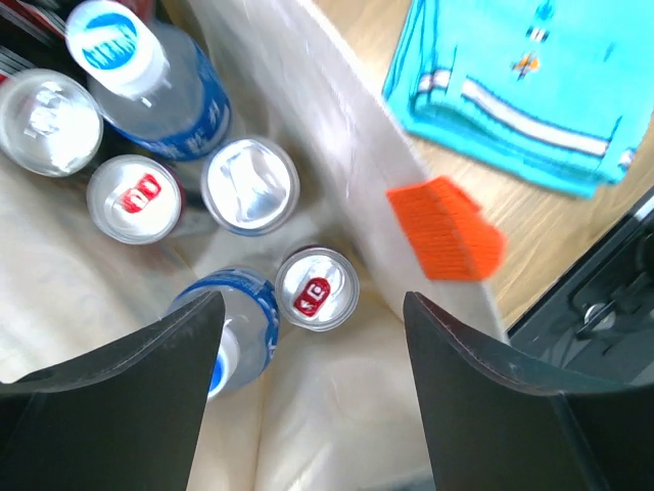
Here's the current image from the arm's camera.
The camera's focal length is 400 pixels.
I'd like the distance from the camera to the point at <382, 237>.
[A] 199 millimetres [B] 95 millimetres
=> A
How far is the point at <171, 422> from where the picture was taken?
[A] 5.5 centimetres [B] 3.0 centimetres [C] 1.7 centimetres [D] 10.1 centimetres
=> D
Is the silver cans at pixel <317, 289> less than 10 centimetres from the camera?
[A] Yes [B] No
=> B
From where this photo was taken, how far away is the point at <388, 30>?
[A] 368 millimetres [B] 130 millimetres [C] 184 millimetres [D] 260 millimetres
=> A
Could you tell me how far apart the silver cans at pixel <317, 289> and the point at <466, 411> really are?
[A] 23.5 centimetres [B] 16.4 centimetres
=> B
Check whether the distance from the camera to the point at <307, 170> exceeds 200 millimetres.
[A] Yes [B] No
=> A
